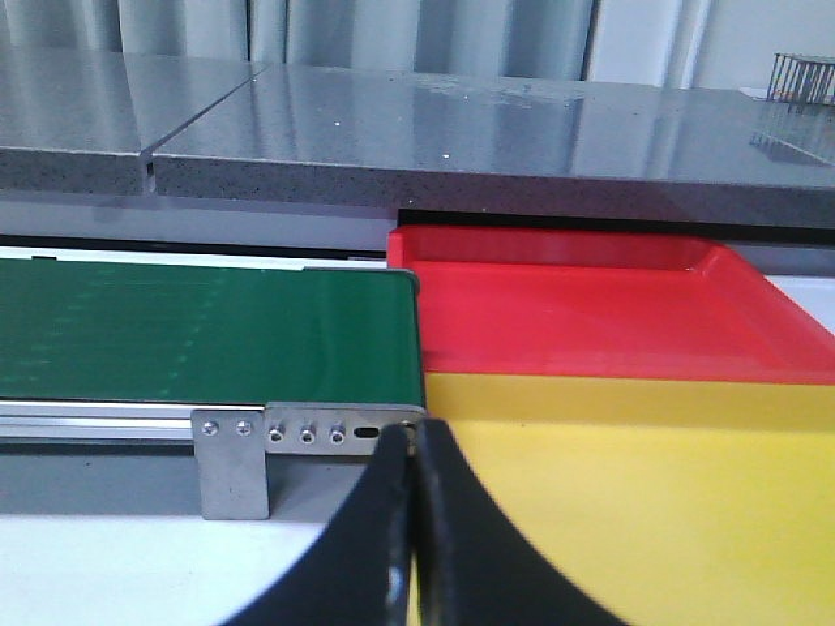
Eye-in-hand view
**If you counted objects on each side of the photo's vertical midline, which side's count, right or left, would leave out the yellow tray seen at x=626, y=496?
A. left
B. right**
A

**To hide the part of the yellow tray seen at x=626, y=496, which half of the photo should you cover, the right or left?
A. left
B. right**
B

